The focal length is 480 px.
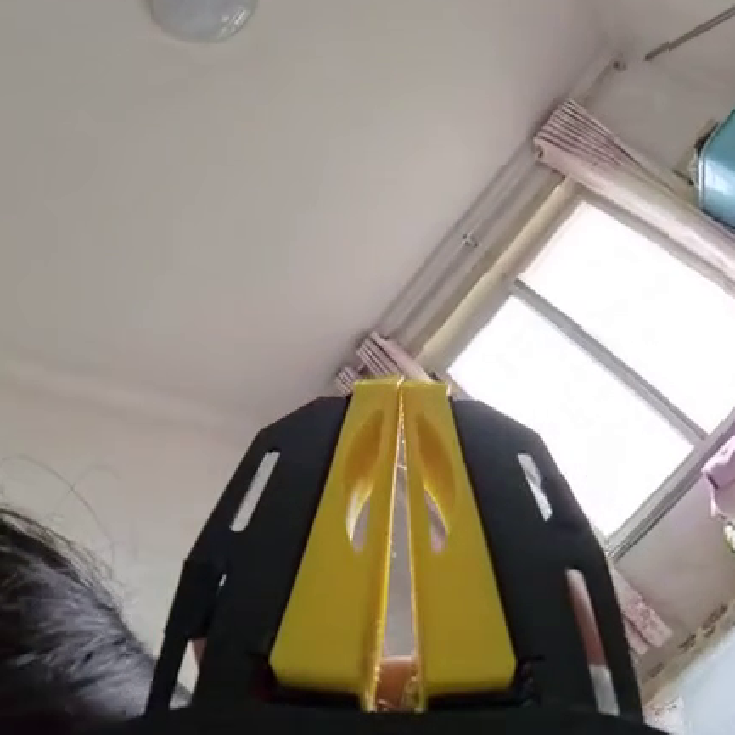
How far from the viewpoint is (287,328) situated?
10.517 feet

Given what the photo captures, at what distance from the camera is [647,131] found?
8.676ft

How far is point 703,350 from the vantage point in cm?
247.7

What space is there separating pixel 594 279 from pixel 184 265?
2637 mm

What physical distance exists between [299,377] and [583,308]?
2.107 meters

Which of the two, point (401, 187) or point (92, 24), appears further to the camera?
point (401, 187)

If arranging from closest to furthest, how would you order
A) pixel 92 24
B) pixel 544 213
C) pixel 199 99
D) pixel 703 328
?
pixel 92 24
pixel 199 99
pixel 703 328
pixel 544 213

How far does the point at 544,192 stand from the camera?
313.1 cm

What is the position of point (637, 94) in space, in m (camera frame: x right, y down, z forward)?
(1.863, -1.961, 2.731)

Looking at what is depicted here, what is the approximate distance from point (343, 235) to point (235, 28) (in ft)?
4.537

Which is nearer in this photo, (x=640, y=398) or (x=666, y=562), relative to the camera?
(x=666, y=562)

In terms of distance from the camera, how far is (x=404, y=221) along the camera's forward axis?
309.5 centimetres

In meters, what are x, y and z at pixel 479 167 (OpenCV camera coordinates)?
(0.758, -1.392, 3.087)

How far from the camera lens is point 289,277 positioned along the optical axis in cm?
294.4

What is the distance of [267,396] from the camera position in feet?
11.487

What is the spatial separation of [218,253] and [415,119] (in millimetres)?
1394

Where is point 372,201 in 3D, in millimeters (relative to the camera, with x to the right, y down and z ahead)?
(25, -1037, 2879)

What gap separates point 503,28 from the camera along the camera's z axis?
2.449 metres

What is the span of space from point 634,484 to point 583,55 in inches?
117.81

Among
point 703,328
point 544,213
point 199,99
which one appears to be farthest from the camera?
point 544,213

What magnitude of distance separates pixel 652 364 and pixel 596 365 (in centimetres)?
37.4

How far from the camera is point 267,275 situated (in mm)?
2858

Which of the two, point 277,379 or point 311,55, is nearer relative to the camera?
point 311,55
